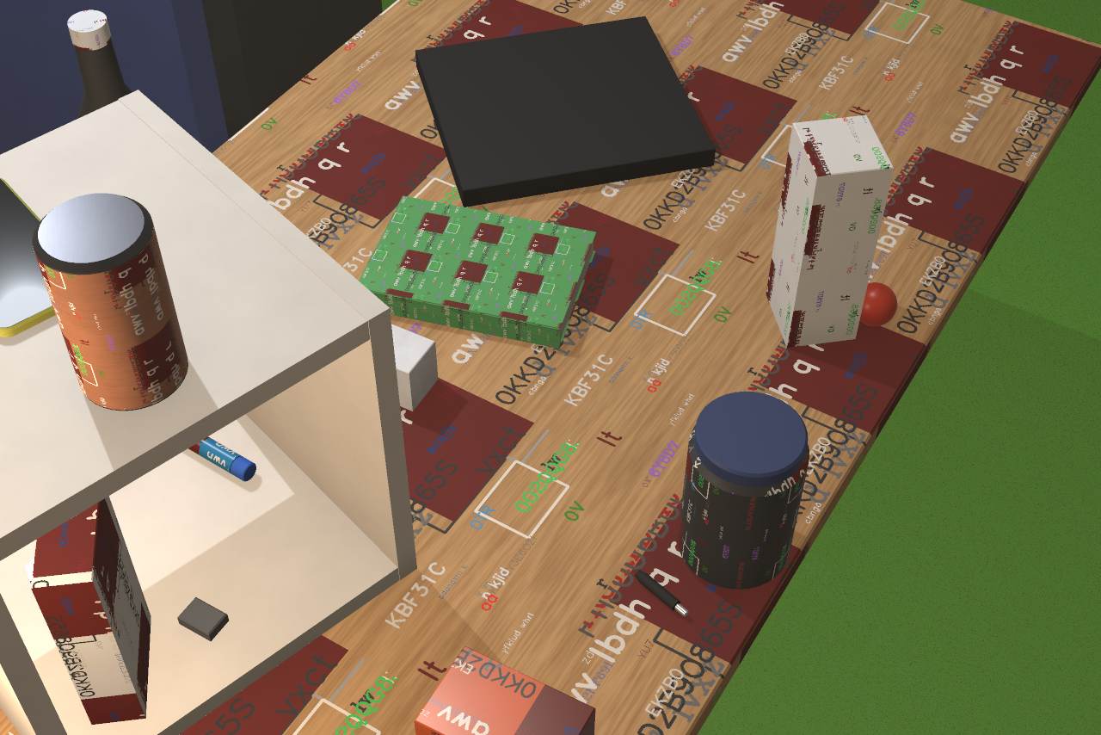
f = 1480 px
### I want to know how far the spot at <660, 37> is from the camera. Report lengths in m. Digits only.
1.66

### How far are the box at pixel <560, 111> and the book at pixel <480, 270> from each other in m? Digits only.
0.25

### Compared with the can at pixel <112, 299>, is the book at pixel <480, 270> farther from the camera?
Yes.

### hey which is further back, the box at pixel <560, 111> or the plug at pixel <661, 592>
box

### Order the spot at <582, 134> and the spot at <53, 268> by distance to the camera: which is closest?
spot at <53, 268>

